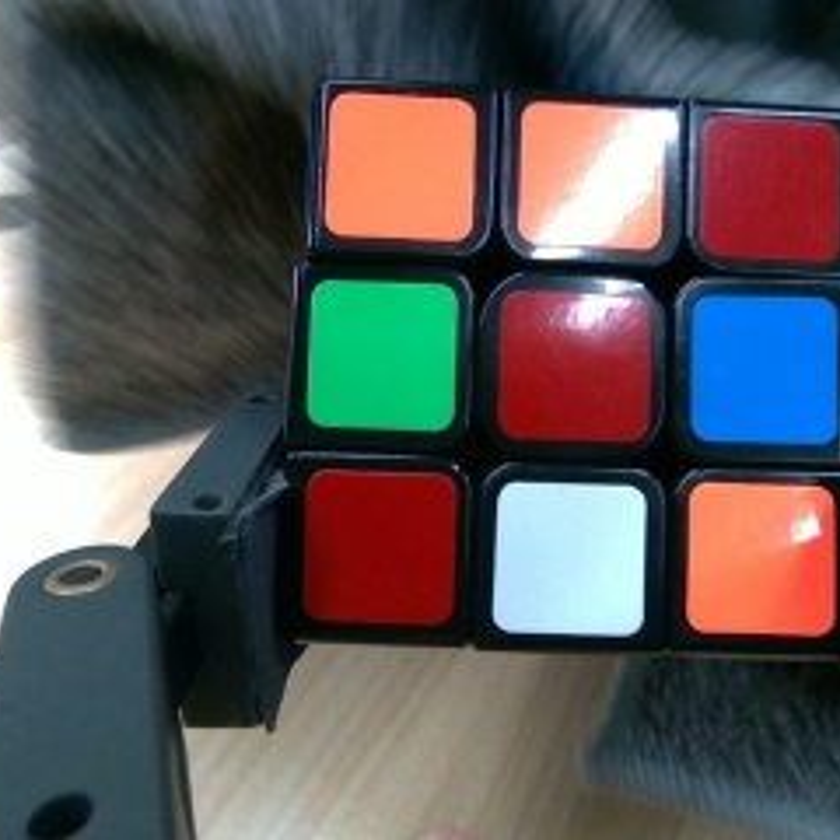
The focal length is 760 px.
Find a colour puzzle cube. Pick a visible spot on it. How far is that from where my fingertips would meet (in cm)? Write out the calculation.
Where the fingertips would meet: at (532, 433), depth ~ 11.2 cm
Colour puzzle cube: at (565, 390), depth ~ 8.4 cm
Ahead = object depth - fingertip depth = 8.4 - 11.2 = -2.8 cm
Right of the fingertips ~ 0.1 cm
Down from the fingertips ~ -0.5 cm
Total distance = sqrt(ahead**2 + right**2 + down**2) = sqrt((-2.8)**2 + 0.1**2 + (-0.5)**2) = 2.8 cm
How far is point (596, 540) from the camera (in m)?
0.082
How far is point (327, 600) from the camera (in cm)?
8.4
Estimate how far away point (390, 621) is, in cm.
8.4
